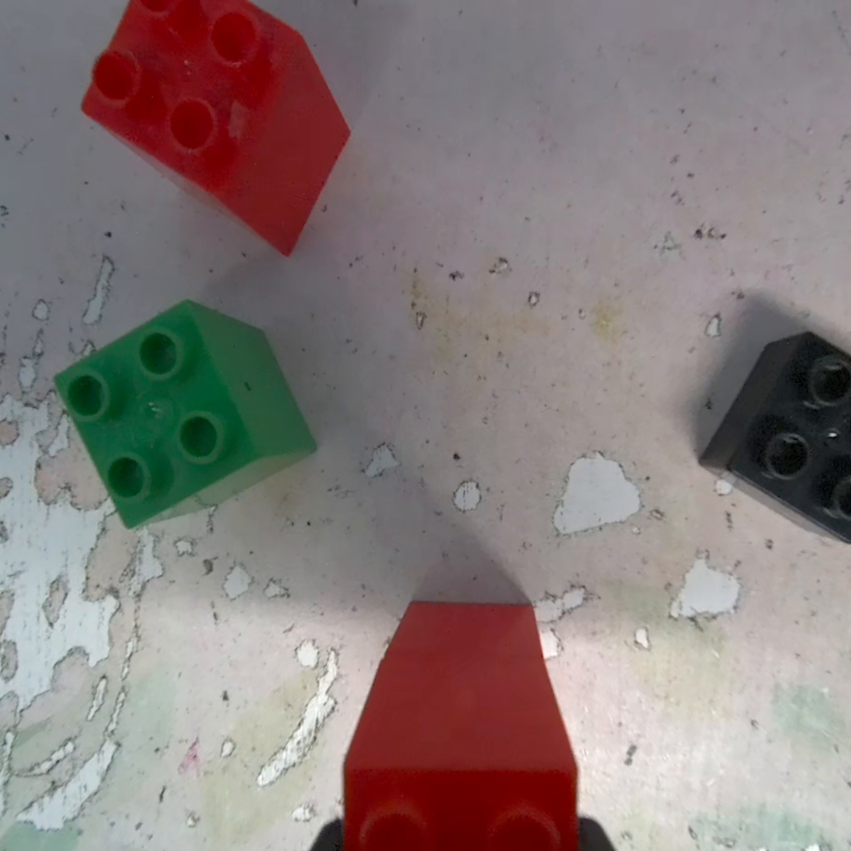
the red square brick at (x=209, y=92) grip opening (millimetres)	32
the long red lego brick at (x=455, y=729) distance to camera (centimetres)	9.4
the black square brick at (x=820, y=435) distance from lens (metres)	0.129
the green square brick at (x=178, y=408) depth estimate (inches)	4.7
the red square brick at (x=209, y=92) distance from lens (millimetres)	114
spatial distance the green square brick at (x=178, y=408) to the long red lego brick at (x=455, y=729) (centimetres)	7.5
